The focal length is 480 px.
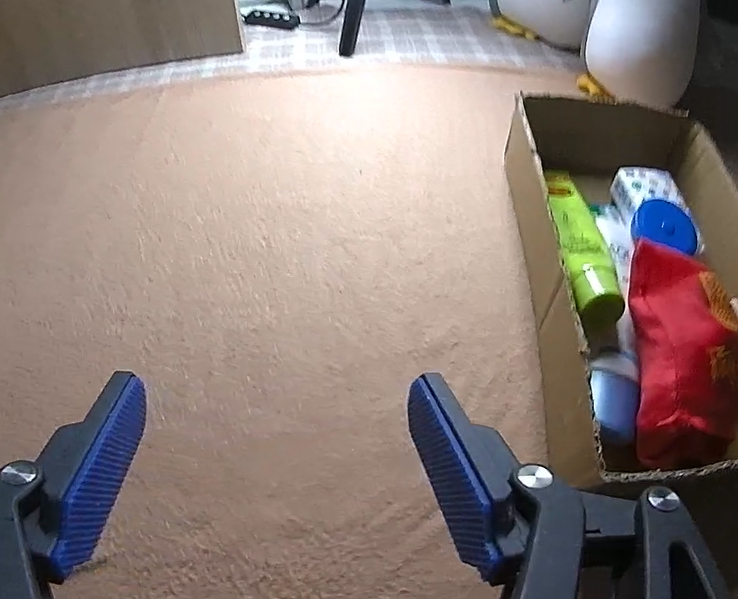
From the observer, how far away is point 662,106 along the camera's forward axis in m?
0.378

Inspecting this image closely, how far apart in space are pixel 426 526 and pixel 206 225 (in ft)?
0.803

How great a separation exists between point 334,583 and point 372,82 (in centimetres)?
39.9

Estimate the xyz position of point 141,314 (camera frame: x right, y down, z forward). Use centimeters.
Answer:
(-14.6, 1.2, 28.3)

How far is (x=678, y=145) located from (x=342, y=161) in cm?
28.7

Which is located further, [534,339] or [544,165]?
[544,165]

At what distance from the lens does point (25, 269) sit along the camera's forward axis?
29.9 cm

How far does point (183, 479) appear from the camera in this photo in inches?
9.13

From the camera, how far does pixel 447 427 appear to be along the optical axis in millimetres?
97

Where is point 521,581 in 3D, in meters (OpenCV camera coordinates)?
(0.024, 0.041, 0.059)

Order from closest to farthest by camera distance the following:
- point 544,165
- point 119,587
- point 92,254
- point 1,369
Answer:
1. point 119,587
2. point 1,369
3. point 92,254
4. point 544,165

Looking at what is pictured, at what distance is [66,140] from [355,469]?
0.401m

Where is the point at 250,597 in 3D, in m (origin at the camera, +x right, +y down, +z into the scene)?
(-0.051, 0.152, 0.201)

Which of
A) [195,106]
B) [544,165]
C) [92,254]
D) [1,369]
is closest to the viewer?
[1,369]

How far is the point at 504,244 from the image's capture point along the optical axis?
0.316m

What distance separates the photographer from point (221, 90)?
1.341 ft

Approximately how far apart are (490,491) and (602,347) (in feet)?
0.619

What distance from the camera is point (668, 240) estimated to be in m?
0.256

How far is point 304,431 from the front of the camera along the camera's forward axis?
0.819ft

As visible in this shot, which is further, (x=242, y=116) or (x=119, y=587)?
(x=242, y=116)

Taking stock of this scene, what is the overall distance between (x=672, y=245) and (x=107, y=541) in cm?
36.9

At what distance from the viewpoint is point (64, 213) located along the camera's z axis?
0.329 m
